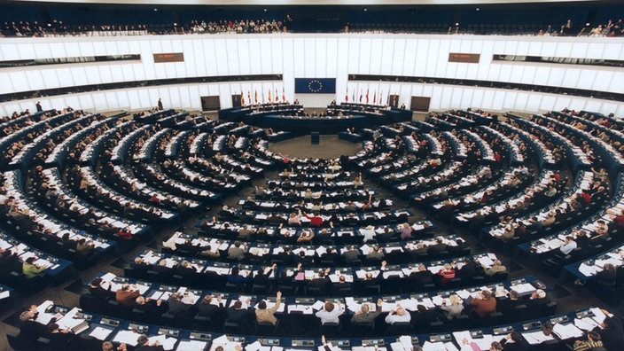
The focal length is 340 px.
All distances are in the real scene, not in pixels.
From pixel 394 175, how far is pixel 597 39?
23.4 m

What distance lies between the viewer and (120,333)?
834cm

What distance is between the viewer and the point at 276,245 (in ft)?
40.8

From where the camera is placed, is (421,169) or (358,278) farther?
(421,169)

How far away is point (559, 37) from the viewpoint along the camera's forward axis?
29.7 m

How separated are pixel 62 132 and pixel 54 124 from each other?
4.06 metres

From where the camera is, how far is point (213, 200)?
17203 mm

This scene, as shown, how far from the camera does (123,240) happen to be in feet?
44.1

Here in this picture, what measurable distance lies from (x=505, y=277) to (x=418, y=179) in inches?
311

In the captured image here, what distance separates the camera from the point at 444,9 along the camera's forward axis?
116ft

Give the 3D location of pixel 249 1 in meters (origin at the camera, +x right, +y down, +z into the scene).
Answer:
(-6.20, -17.29, 33.62)

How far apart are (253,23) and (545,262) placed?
116ft

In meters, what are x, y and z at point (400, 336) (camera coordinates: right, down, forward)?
(2.27, 4.14, 8.71)

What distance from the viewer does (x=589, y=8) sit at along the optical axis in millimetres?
31375

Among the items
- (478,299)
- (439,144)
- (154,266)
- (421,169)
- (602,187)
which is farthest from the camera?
(439,144)

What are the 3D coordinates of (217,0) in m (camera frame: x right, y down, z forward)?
(-9.17, -17.01, 32.91)

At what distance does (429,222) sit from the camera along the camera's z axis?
14117 millimetres

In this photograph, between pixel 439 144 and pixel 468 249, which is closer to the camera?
pixel 468 249

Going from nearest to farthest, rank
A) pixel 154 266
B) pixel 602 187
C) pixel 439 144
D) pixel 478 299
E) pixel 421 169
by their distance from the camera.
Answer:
pixel 478 299, pixel 154 266, pixel 602 187, pixel 421 169, pixel 439 144

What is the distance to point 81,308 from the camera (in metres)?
10.4

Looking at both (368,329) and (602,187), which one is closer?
(368,329)

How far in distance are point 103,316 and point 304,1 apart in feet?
107

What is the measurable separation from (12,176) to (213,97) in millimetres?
23592
